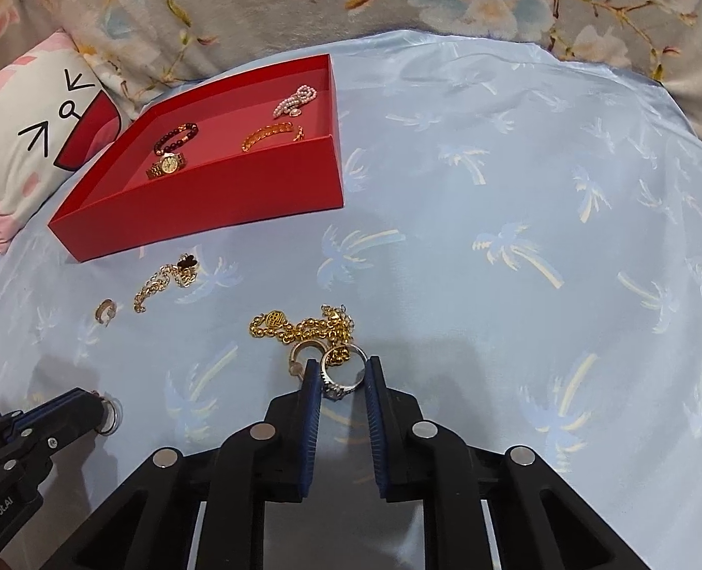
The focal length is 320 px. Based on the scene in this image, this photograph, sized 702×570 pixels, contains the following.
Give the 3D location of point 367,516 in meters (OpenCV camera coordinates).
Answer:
(0.006, 0.082, 0.092)

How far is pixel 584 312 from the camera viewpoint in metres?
0.129

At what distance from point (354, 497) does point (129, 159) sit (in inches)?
14.93

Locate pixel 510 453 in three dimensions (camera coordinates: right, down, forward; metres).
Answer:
(0.040, 0.042, 0.065)

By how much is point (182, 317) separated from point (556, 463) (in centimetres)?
19.1

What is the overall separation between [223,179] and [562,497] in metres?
0.202

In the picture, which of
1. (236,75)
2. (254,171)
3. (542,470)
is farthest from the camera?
(236,75)

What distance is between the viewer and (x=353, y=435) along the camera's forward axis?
0.370 ft

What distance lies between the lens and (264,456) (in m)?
0.069

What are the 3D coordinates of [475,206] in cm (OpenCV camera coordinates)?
(7.6, -4.8, 18.3)

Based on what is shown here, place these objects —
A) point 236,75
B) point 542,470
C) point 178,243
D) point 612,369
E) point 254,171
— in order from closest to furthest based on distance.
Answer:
point 542,470 → point 612,369 → point 254,171 → point 178,243 → point 236,75

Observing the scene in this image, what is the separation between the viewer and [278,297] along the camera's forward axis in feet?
0.518

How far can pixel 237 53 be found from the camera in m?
0.407

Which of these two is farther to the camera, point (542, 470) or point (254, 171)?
point (254, 171)

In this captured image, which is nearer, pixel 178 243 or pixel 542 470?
pixel 542 470

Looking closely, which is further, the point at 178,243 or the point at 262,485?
the point at 178,243

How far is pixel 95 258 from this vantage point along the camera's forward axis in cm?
20.6

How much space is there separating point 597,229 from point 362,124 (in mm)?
212

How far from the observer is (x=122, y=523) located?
0.042m

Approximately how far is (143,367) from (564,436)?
0.200 m

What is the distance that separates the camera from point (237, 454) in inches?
2.59

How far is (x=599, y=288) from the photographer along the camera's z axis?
135 millimetres

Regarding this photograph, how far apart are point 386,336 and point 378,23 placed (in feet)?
1.556
